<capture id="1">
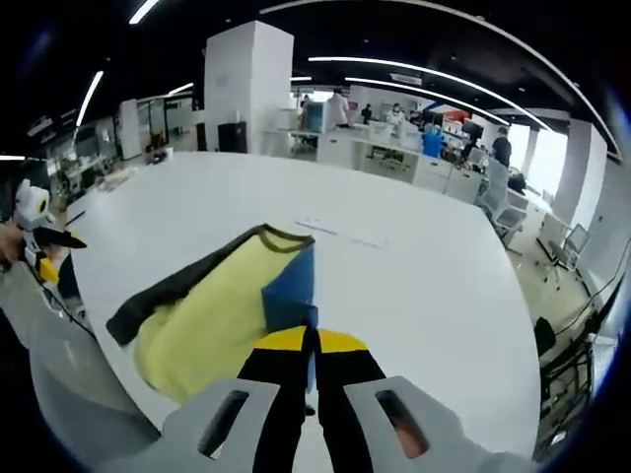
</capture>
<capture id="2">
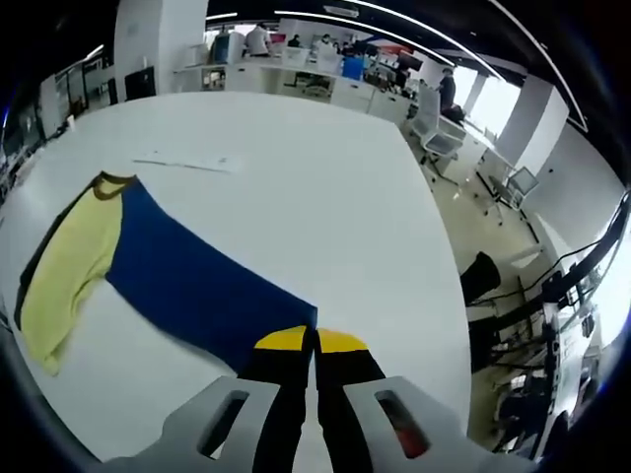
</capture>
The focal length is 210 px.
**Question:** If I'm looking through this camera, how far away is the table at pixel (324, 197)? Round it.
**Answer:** 14 inches

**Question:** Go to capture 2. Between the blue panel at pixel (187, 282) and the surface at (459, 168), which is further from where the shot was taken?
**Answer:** the surface at (459, 168)

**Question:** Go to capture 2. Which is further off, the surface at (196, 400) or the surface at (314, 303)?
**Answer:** the surface at (314, 303)

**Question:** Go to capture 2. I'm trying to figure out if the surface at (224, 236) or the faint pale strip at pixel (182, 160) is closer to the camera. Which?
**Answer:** the surface at (224, 236)

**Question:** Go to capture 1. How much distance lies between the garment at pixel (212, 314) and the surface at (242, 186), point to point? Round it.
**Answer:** 23 inches

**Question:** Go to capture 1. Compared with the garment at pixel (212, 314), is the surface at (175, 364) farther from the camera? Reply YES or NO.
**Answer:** NO

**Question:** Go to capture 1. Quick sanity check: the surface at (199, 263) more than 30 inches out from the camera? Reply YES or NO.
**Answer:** NO

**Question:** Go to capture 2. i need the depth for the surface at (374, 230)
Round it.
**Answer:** 13 inches

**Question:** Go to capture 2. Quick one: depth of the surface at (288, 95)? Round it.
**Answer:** 124 inches

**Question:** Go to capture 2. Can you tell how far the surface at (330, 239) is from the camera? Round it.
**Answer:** 12 inches

